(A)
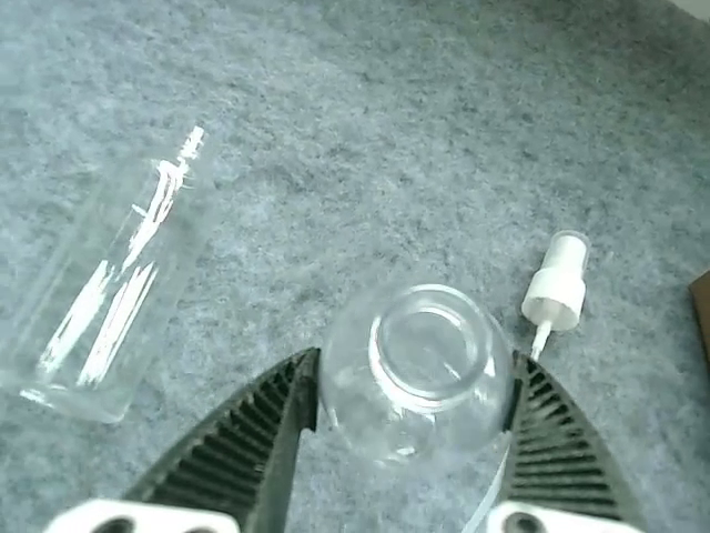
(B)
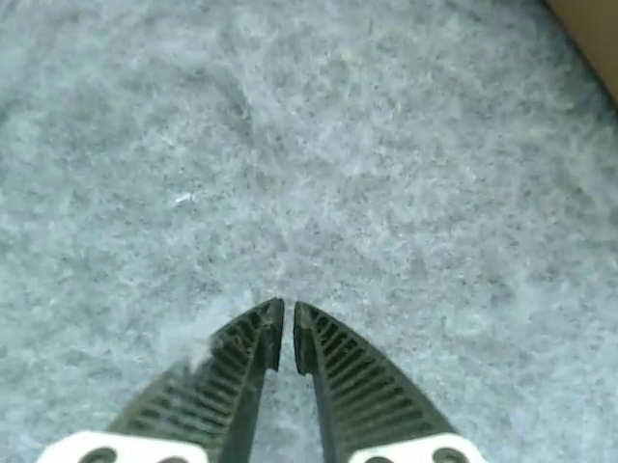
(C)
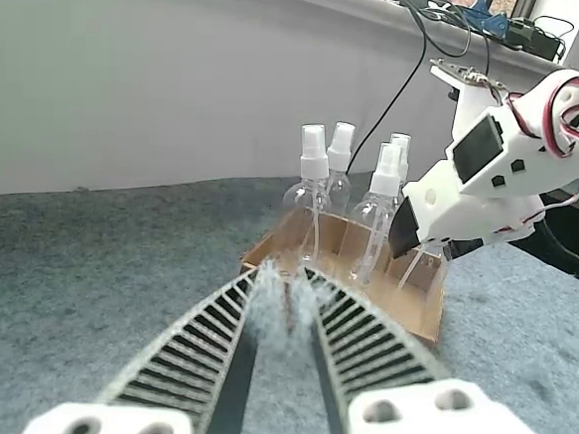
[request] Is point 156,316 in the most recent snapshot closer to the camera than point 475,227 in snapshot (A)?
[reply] no
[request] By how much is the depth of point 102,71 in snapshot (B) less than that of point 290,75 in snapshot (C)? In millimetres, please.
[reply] 422 mm
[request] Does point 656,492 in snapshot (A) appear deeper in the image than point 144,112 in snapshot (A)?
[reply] no
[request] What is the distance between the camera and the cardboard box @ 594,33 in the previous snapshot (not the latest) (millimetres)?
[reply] 134 mm
